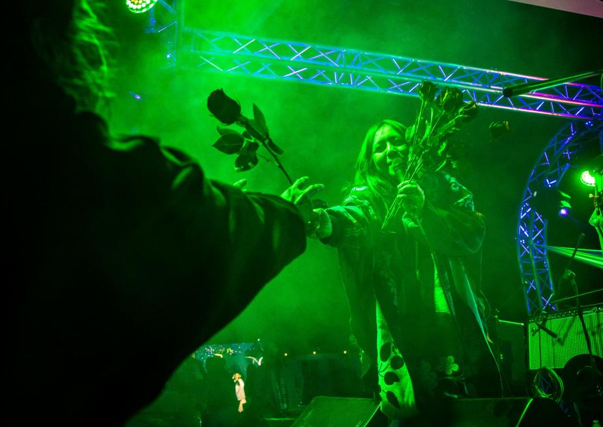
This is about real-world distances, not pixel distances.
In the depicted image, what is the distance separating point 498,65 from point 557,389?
428 centimetres

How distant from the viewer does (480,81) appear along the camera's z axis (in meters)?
6.28

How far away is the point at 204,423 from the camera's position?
668cm

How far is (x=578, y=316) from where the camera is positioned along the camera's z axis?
18.5ft

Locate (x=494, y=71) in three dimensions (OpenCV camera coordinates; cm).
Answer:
(234, -173, 608)

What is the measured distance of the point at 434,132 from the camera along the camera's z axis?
8.52 feet

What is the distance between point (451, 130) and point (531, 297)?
6.31m

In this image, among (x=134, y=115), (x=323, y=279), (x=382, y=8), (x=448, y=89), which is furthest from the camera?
(x=323, y=279)

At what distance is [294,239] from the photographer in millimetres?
1237

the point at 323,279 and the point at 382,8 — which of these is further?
the point at 323,279

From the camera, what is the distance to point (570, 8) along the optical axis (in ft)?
19.9

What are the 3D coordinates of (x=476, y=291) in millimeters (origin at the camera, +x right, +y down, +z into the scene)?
(1030, 461, 2958)

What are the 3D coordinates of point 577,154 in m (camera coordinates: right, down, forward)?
(3.96, -0.85, 7.19)

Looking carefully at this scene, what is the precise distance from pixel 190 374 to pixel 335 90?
183 inches

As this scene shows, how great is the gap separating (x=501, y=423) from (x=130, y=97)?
14.8 ft

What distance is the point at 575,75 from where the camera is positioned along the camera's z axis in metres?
2.87

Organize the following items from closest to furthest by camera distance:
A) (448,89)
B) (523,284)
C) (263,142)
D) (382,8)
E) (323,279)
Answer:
1. (263,142)
2. (448,89)
3. (382,8)
4. (523,284)
5. (323,279)

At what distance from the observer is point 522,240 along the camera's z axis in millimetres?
7791

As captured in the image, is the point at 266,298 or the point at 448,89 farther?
the point at 266,298

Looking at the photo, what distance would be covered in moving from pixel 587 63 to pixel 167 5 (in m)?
5.60

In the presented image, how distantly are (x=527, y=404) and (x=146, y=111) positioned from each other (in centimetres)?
456

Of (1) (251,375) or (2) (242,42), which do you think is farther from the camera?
(1) (251,375)

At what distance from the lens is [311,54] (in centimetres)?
603
